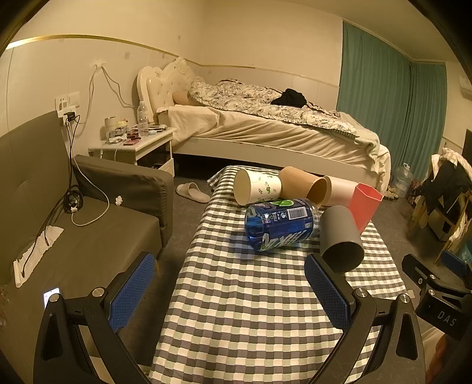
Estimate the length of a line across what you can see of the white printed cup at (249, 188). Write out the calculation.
True span ≈ 9.7 cm
Opposite edges: (233, 185), (279, 195)
Span in the image = √((279 - 233)² + (195 - 185)²) = 47 px
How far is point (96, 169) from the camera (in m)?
0.623
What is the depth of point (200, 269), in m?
0.235
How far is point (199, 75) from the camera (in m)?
2.152
